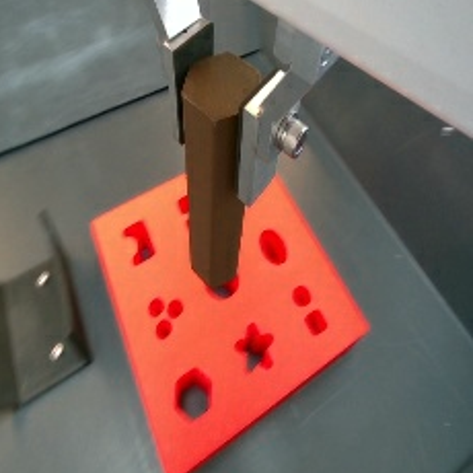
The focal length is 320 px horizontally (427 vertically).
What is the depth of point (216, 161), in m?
0.132
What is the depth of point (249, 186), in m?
0.134
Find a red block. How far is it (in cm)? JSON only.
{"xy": [206, 365], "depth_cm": 31.4}
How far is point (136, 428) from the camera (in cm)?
33.3
